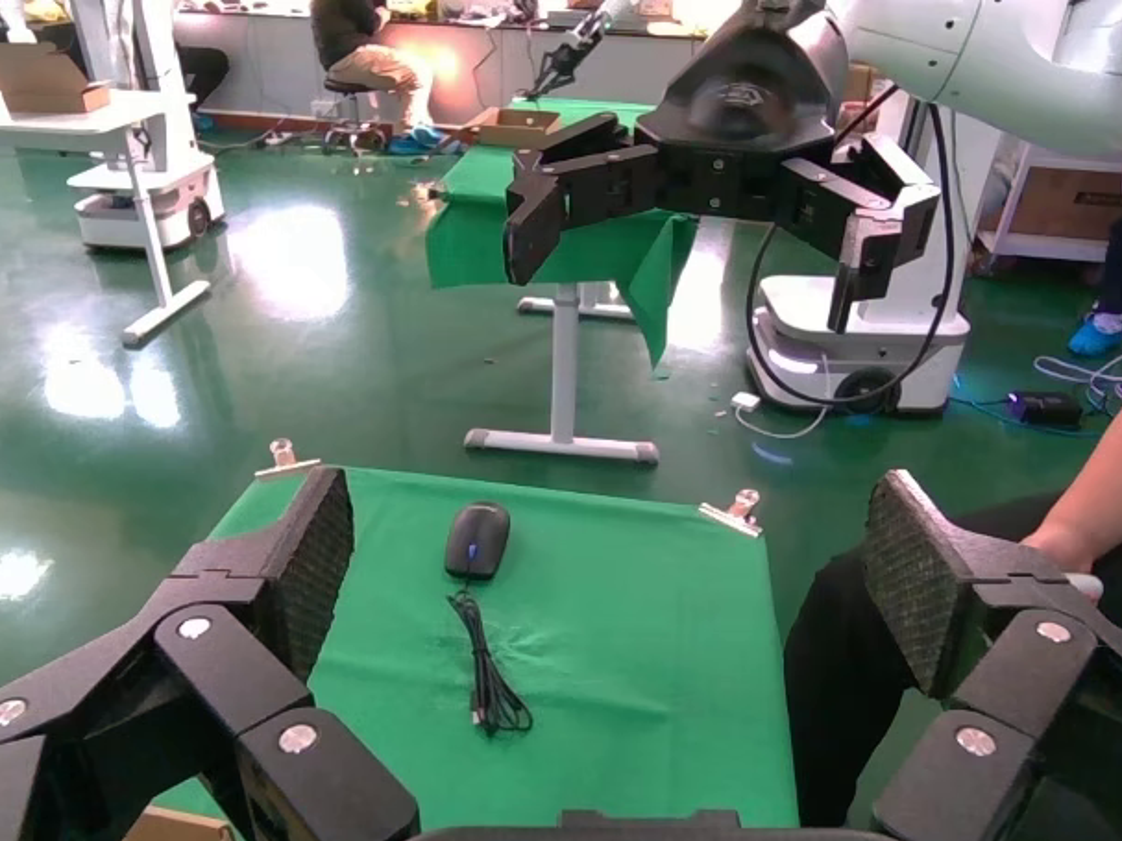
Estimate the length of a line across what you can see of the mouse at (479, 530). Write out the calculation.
True size ≈ 8.2 cm
Opposite edges: (468, 578), (486, 501)
Apparent size = √((486 - 468)² + (578 - 501)²) = 79 px
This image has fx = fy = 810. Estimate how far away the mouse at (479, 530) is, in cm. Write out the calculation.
Depth = focal length · true size / apparent size = 810 · 8.2 / 79 = 84.1 cm
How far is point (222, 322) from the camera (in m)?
3.011
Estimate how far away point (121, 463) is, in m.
2.250
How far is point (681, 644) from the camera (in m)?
0.729
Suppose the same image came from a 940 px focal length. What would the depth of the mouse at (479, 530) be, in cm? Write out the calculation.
Depth = focal length · true size / apparent size = 940 · 8.2 / 79 = 97.6 cm
